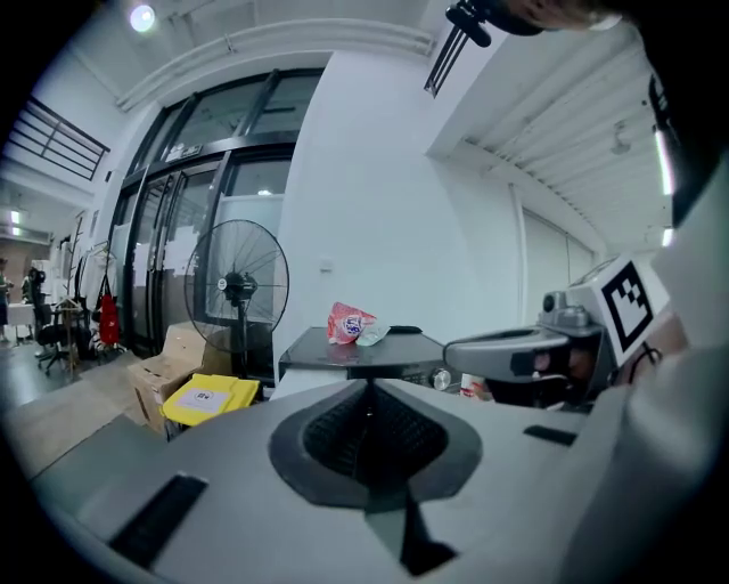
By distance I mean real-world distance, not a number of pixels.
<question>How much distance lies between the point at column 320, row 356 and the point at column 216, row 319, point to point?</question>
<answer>1.68 metres</answer>
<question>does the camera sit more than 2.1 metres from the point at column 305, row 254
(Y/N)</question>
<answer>N</answer>
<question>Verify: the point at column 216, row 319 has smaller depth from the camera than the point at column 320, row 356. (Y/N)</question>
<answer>N</answer>
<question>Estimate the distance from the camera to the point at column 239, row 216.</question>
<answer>1.47 metres</answer>
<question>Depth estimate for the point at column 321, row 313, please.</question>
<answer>1.21 metres</answer>
